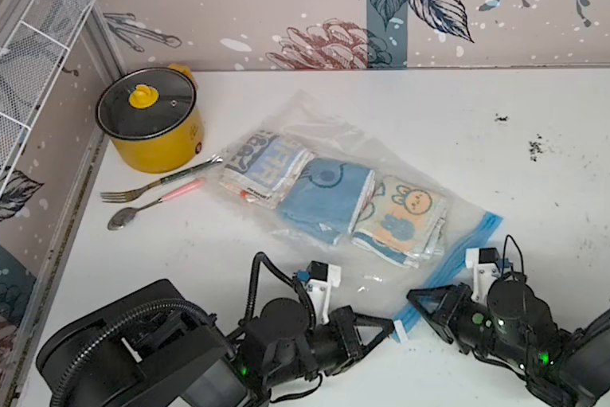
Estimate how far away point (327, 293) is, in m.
0.80
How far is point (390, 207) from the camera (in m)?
0.99
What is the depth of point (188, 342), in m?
0.49
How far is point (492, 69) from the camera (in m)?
1.26
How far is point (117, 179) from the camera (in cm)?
105.7
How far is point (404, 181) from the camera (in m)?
1.04
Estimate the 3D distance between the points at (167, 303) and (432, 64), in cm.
86.3
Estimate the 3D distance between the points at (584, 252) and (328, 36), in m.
0.64
